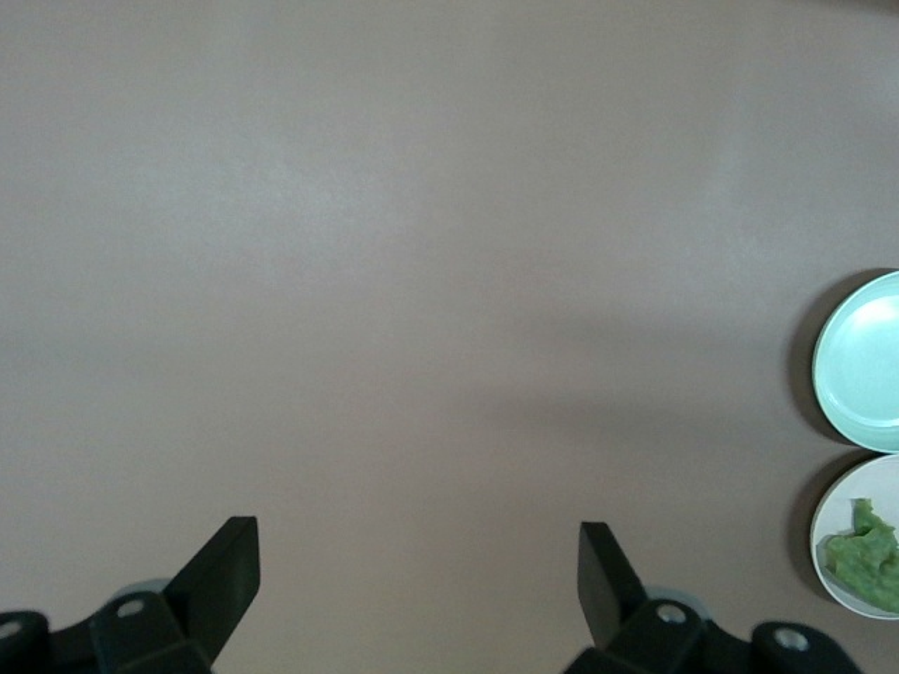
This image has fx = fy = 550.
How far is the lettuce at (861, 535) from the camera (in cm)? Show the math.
Actual span ≈ 10.7 cm
Edge pixels: (861, 499), (861, 598)
Span in pixels = 598 − 499 = 99 px
Distance from the camera = focal length × actual span / span in pixels = 550 × 10.7 / 99 = 59.4 cm
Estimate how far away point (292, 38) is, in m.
0.535
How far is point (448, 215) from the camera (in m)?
0.563
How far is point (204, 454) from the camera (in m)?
0.600
